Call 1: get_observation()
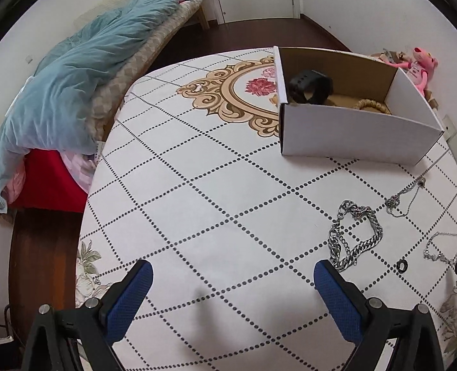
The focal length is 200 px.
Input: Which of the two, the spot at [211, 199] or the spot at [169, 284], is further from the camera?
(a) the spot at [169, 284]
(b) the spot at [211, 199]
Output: (b)
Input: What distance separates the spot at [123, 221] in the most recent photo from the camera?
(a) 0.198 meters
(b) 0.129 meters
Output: (a)
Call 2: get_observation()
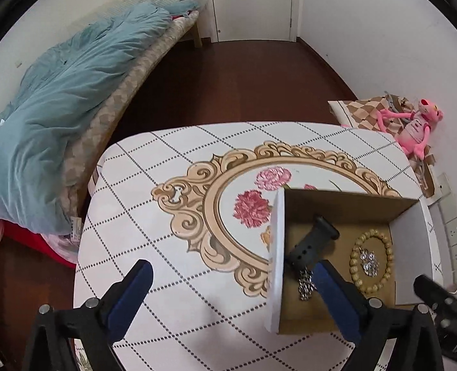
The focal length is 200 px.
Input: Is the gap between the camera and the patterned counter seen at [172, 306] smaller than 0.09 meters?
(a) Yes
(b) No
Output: (b)
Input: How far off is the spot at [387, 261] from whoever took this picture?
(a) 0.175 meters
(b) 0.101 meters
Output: (a)
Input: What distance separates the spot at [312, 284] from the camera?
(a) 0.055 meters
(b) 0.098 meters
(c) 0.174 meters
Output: (c)
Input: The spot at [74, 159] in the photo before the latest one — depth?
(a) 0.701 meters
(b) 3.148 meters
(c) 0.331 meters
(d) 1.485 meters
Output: (c)
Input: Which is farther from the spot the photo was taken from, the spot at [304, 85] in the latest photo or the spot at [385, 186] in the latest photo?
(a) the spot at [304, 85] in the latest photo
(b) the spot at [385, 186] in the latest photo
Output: (a)
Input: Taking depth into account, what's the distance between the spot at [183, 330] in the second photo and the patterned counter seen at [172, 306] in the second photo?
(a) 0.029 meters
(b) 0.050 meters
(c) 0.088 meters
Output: (a)
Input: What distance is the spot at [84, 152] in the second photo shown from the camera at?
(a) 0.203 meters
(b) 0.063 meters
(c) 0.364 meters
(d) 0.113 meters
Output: (c)
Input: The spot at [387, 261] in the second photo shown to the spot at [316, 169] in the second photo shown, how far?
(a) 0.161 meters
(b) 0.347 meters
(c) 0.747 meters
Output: (a)
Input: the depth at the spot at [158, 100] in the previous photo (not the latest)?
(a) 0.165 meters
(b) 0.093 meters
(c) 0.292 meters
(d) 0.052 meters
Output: (c)
